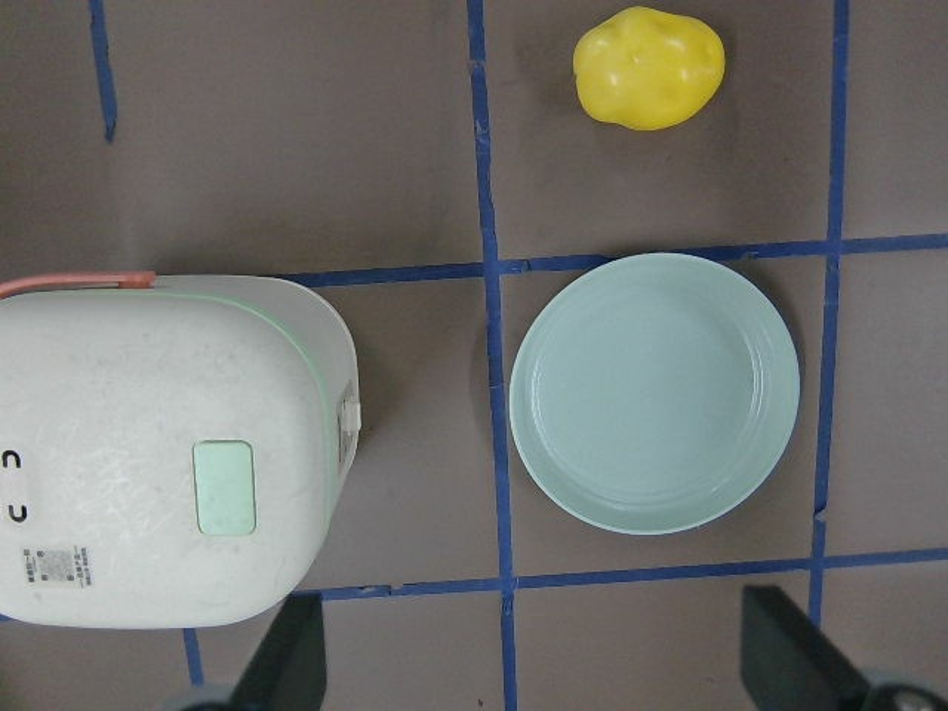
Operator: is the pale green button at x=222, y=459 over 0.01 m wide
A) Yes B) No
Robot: A
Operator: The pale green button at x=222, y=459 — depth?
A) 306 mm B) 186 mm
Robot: A
